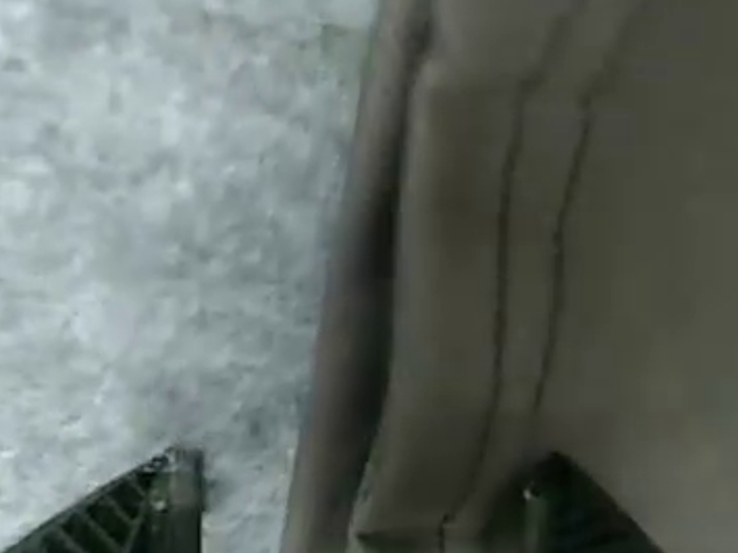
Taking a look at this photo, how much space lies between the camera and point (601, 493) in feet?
0.361

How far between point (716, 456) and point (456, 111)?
0.188 ft

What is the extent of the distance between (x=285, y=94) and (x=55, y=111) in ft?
0.075

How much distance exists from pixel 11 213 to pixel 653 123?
65 mm

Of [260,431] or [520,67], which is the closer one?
[520,67]

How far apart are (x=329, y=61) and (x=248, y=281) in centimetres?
2.6

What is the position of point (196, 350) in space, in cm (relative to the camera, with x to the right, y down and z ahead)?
(-2.0, 0.8, 10.7)

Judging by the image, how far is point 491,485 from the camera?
11.5 centimetres

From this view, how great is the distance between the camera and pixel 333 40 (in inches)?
3.61

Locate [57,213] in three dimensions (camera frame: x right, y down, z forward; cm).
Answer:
(-3.3, -0.7, 9.6)

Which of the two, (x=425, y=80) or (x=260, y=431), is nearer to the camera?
(x=425, y=80)

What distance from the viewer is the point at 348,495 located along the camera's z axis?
0.113m

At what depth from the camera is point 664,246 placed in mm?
105

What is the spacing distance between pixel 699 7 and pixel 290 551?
7.5 cm

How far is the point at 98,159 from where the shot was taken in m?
0.094

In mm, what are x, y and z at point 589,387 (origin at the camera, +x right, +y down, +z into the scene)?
(25, 13, 113)

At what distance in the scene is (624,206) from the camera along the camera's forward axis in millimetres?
102

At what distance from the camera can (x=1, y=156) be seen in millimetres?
92

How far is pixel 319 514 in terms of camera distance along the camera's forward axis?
113 mm

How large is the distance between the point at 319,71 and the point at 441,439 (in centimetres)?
4.3

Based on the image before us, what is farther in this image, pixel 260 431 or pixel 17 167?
pixel 260 431
